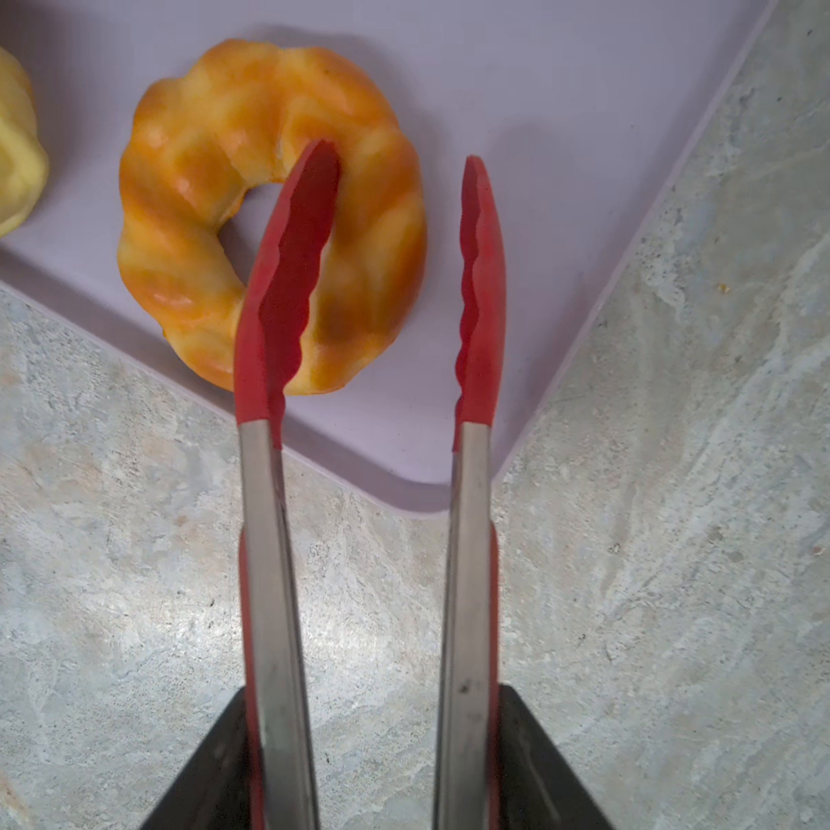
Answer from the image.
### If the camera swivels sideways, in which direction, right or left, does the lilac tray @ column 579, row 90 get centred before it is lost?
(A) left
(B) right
B

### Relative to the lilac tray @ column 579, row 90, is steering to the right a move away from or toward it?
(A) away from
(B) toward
B

